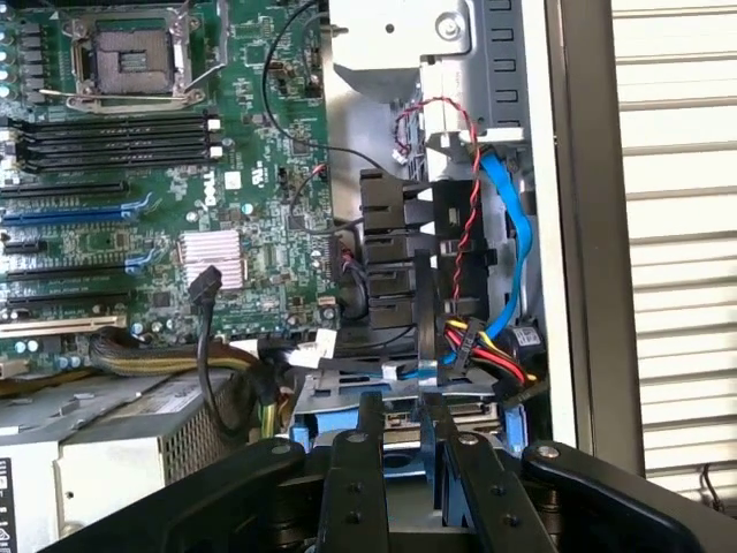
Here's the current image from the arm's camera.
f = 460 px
**Question:** Could you estimate how far pixel [126, 229] is from the camera? Round it.
**Answer:** 35 centimetres

**Question:** How much distance separates the camera from pixel [412, 182]? Round it.
**Answer:** 28 centimetres

**Question:** what depth is pixel [52, 198] at
Round it.
**Answer:** 34 centimetres

**Question:** Say the depth of pixel [556, 275]. Round it.
**Answer:** 21 centimetres

**Question:** Please tell me the depth of pixel [339, 356] as seen from the camera. Round it.
**Answer:** 30 centimetres

